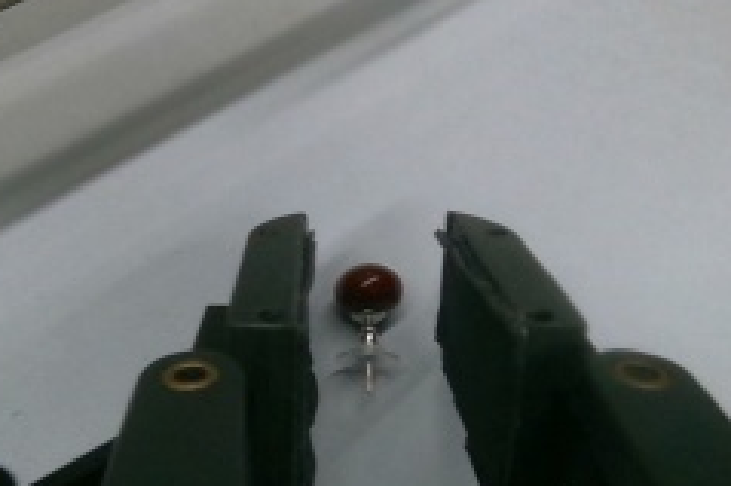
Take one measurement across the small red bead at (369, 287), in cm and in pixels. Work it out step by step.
Physical size ≈ 1.1 cm
Endpoints: (337, 287), (402, 287)
Apparent size = 402 - 337 = 65 px
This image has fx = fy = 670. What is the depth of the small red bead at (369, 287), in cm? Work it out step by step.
Distance = focal length * physical size / apparent size = 670 * 1.1 / 65 = 11.3 cm
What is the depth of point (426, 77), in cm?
14.3
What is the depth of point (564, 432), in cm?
7.3
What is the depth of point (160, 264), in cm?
12.1
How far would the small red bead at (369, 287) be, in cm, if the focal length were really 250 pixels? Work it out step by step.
Distance = focal length * physical size / apparent size = 250 * 1.1 / 65 = 4.2 cm
